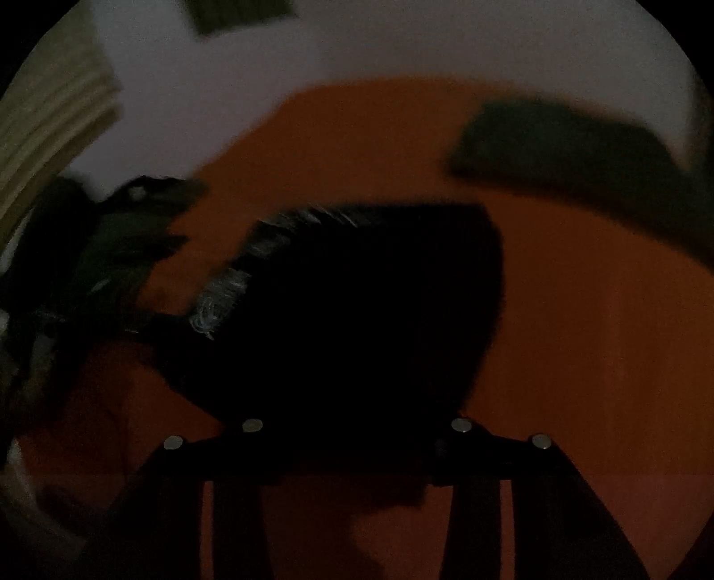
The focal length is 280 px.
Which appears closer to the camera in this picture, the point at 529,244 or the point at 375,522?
the point at 375,522

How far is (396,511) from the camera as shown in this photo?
159 millimetres

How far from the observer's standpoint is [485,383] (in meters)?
0.196

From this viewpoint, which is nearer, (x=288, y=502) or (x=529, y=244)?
(x=288, y=502)

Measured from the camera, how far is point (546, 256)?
24.0 cm

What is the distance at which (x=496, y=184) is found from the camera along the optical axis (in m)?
0.300

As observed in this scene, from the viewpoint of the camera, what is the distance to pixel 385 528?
153 millimetres

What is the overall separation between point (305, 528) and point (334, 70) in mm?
1468

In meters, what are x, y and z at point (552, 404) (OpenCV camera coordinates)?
(0.157, 0.081, 0.166)

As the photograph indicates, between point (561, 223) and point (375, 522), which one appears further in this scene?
point (561, 223)

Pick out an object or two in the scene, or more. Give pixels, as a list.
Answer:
- dark green garment (580, 164)

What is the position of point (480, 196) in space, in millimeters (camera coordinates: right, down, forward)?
(161, -138, 308)

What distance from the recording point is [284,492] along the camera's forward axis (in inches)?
7.25

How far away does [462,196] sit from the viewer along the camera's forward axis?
313 mm

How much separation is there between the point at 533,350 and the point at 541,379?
27 mm

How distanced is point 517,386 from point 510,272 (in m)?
0.115

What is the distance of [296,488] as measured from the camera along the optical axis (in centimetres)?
18.5

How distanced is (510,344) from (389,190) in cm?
25.9
